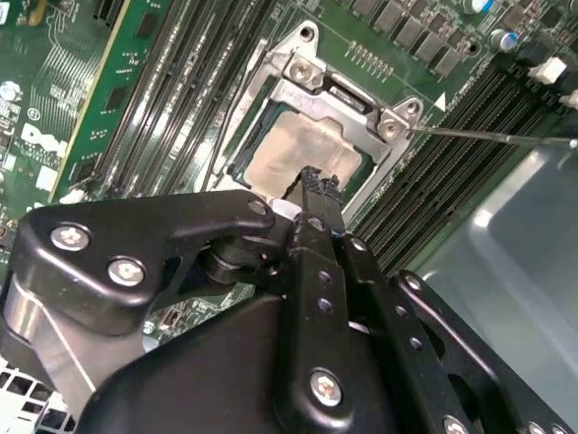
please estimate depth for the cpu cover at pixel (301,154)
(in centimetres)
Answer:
17.2 centimetres
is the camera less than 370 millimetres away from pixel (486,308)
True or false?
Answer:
true
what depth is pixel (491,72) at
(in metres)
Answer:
0.165 metres
